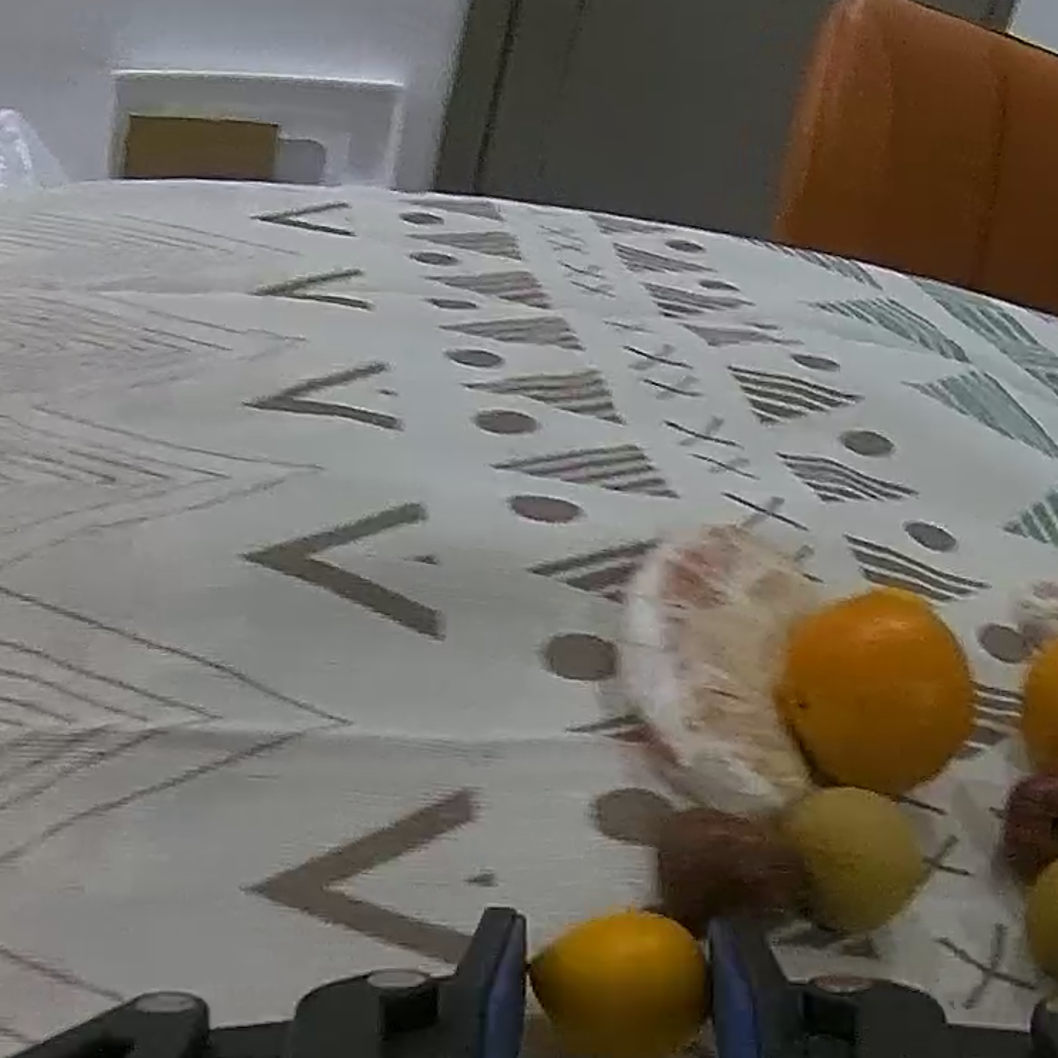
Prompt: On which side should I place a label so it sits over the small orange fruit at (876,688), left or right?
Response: right

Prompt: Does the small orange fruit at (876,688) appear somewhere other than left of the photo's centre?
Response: yes

